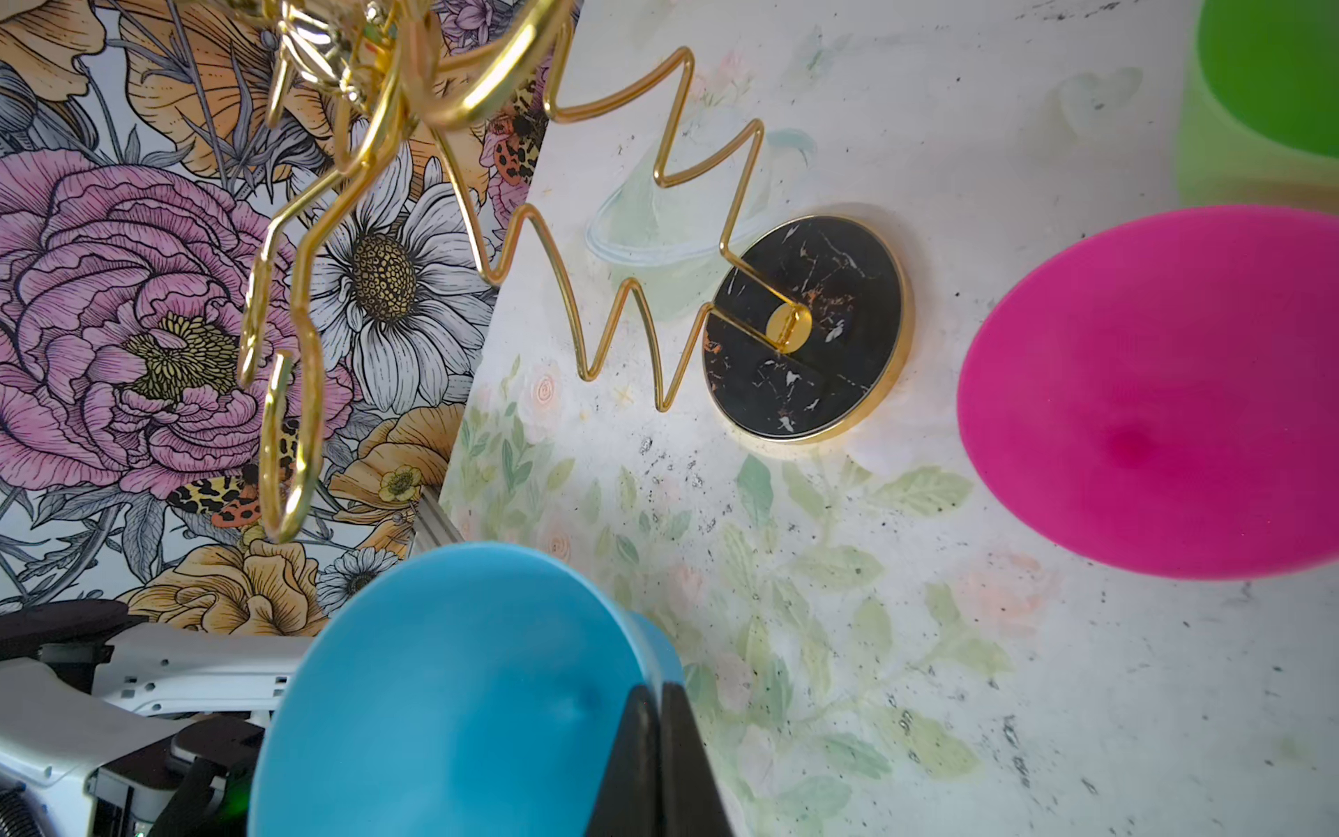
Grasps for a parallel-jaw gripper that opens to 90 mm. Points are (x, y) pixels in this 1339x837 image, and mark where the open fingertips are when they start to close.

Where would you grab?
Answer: [[679, 139], [713, 75]]

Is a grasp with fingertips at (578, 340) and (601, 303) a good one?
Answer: Yes

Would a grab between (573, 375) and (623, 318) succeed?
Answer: No

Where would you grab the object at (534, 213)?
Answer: [[594, 391], [600, 305]]

